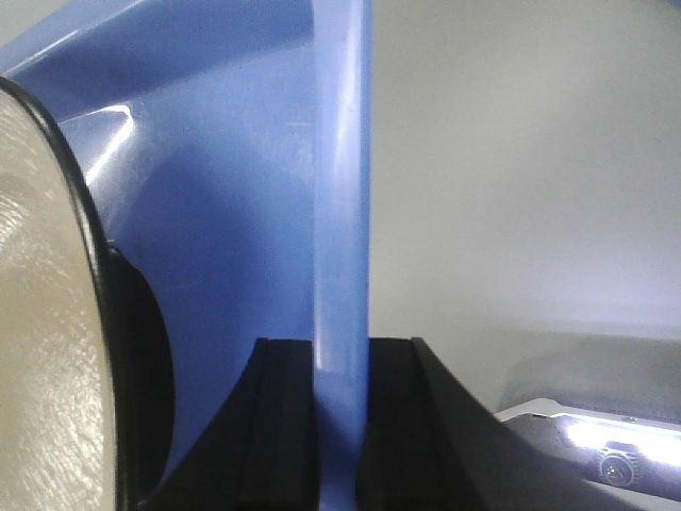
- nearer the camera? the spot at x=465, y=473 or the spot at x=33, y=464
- The spot at x=465, y=473.
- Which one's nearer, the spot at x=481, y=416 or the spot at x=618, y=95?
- That would be the spot at x=481, y=416.
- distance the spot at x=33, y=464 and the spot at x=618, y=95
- Close to 1094 mm.
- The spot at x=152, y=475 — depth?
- 141 mm or so.
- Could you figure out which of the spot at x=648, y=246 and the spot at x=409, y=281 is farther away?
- That would be the spot at x=409, y=281.
